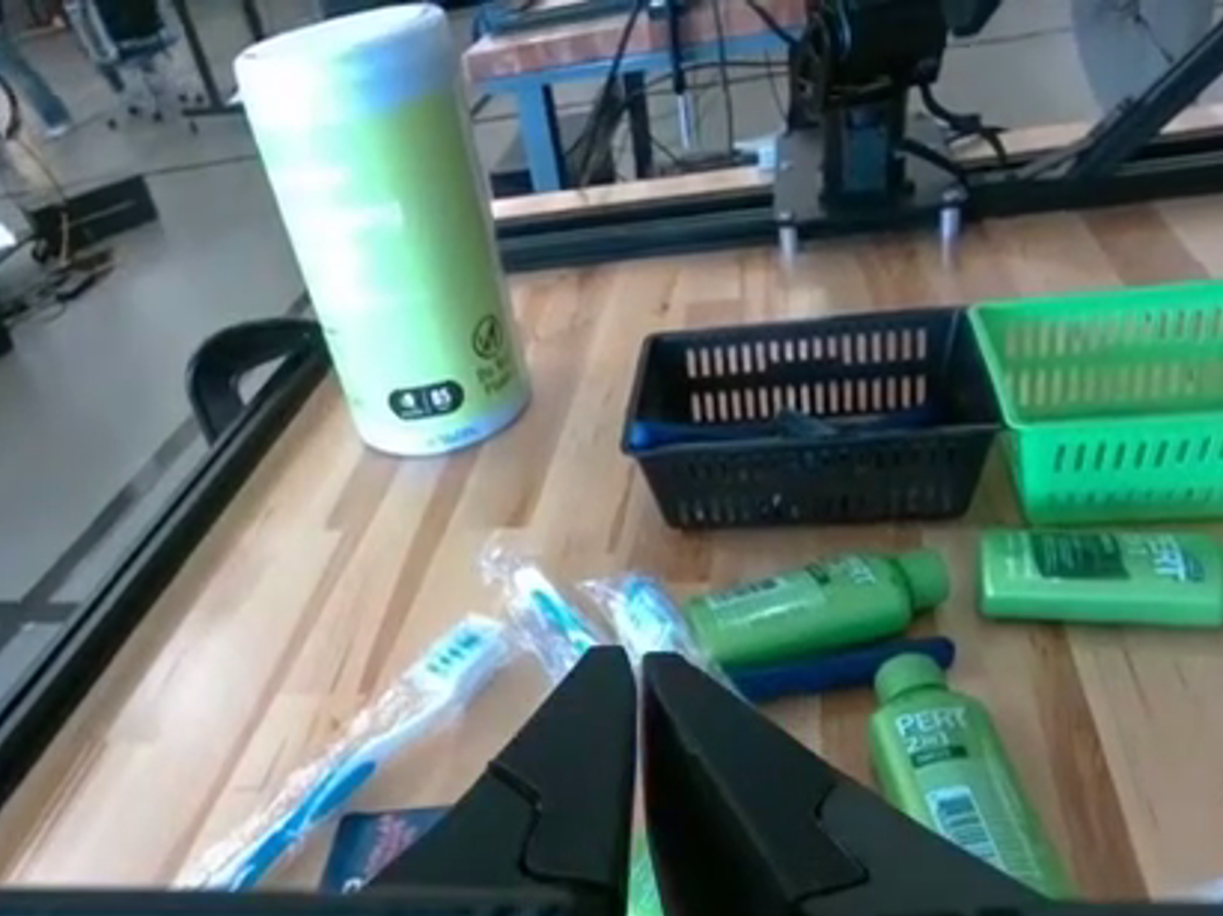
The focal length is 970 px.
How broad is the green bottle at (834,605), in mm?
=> Roughly 33 mm.
